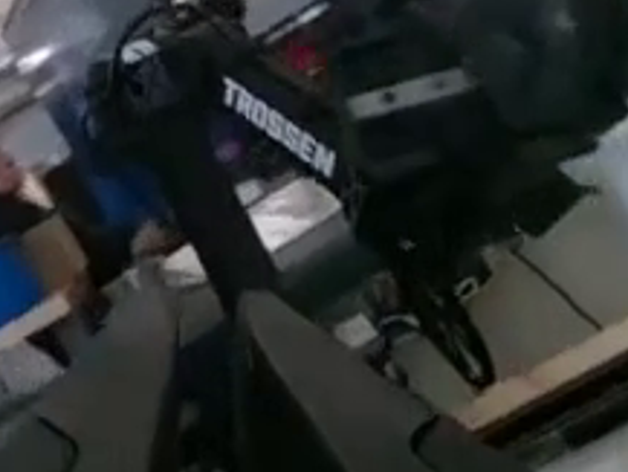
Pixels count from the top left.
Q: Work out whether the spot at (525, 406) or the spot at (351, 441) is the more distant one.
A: the spot at (525, 406)
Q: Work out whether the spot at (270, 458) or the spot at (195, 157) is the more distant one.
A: the spot at (195, 157)
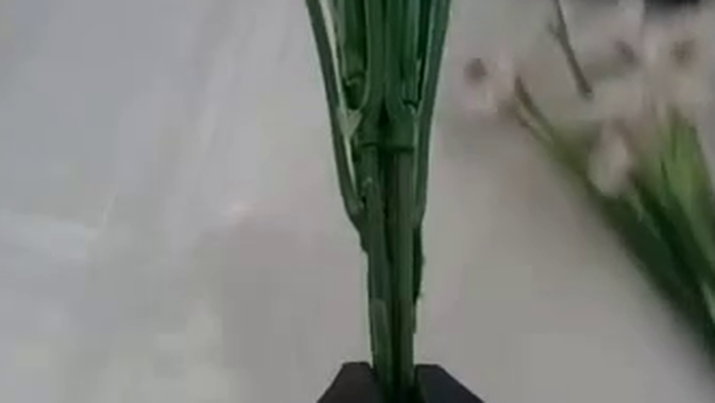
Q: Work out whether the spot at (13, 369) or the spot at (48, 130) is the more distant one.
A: the spot at (48, 130)
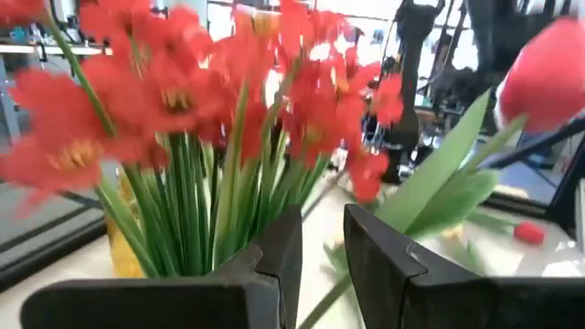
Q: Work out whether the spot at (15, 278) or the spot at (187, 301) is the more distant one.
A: the spot at (15, 278)
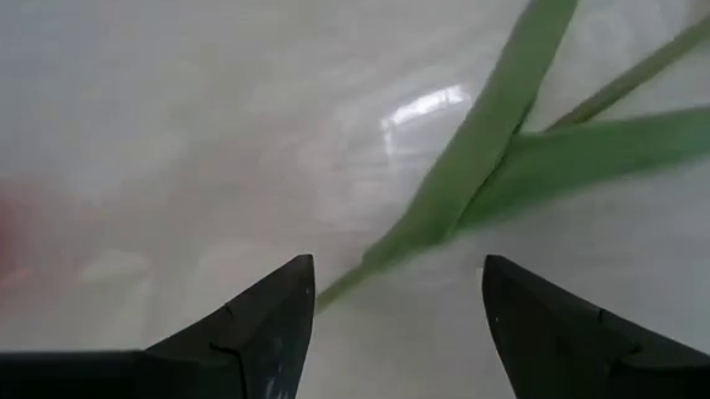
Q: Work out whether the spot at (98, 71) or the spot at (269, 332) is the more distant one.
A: the spot at (98, 71)
